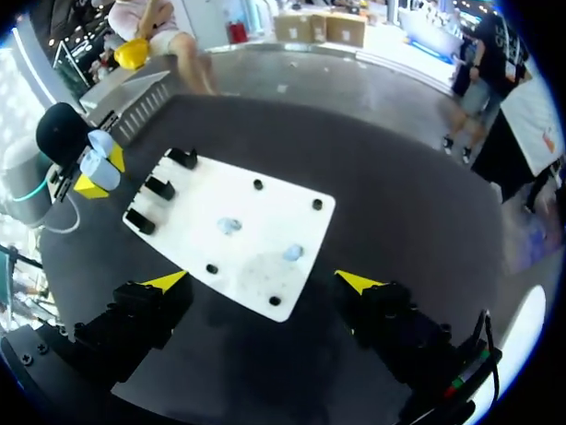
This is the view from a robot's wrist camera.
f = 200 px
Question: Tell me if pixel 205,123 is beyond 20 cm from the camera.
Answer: yes

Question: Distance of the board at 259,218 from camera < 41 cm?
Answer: yes

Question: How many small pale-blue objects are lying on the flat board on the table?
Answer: There are two small pale-blue objects on it.

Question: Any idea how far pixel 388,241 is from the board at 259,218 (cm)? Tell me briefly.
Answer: Straight-line distance, pixel 388,241 to the board at 259,218: 16.1 cm.

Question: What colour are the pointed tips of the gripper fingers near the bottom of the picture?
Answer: Bright yellow

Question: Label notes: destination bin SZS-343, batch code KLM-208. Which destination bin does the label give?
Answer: The label gives destination bin SZS-343.

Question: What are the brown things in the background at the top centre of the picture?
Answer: They look like cardboard boxes.

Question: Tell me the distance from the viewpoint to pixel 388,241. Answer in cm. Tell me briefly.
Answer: From the lens, pixel 388,241 is about 21.2 cm away.

